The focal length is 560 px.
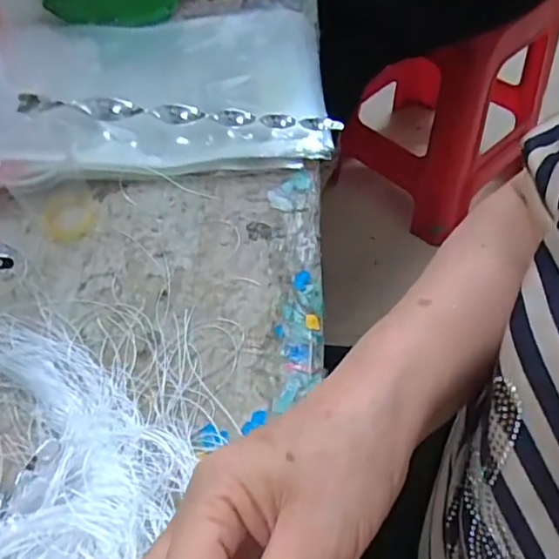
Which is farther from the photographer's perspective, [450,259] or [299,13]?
[299,13]

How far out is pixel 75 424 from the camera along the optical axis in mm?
350

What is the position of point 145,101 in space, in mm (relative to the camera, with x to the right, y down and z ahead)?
(-162, -216, 681)

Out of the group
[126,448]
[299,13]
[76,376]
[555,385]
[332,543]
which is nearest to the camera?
[332,543]

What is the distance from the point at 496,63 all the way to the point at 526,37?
57 millimetres

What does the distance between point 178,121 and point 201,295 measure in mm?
176

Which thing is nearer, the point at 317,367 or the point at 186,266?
the point at 317,367

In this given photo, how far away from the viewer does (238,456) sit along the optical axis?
7.69 inches

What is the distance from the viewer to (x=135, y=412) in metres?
0.358

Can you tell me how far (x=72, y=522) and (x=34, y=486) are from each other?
3.1 cm

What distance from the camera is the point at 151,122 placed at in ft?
1.639

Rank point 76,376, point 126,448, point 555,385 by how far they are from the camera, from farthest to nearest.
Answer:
point 76,376
point 126,448
point 555,385

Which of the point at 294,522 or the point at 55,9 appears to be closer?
the point at 294,522

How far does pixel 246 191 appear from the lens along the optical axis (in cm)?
46.9

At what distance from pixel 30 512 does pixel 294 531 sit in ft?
0.620

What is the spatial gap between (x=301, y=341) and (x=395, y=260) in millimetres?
851

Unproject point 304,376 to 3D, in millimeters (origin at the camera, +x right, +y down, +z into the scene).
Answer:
(16, 64, 373)

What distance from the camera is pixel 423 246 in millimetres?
1196

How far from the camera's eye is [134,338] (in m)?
0.393

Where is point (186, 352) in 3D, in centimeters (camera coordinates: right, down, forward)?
(-6.4, 5.0, 38.5)

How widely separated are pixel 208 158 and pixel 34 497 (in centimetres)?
29.2

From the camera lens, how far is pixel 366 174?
4.006ft

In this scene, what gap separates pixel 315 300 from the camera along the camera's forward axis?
0.410 metres
